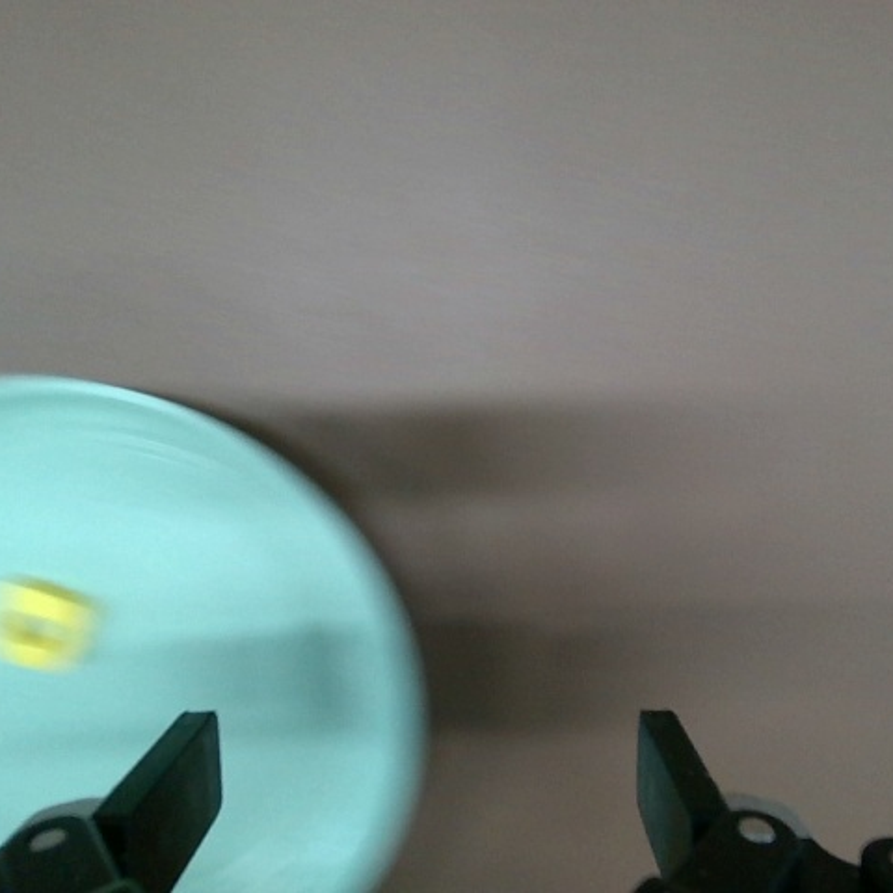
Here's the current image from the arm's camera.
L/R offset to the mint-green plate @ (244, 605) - Left by 63 millimetres.
